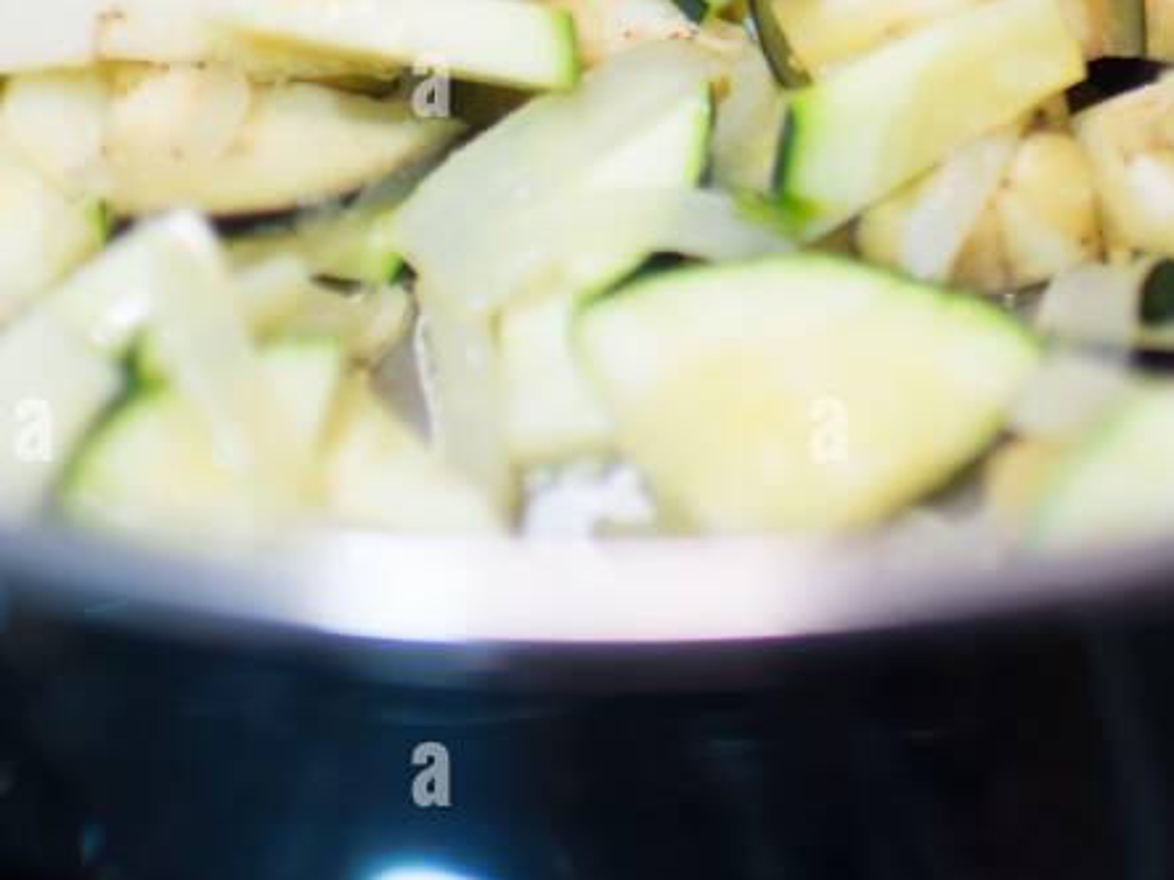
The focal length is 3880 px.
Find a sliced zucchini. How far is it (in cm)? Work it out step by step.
Pixel: (799, 388)
Edge pixels: (587, 375), (1018, 390)
Apparent size = √((1018 - 587)² + (390 - 375)²) = 431 px
Real size ≈ 3.6 cm
Depth = focal length · real size / apparent size = 3880 · 3.6 / 431 = 32.4 cm
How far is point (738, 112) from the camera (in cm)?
35.8
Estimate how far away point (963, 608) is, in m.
0.270
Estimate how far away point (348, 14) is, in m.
0.349
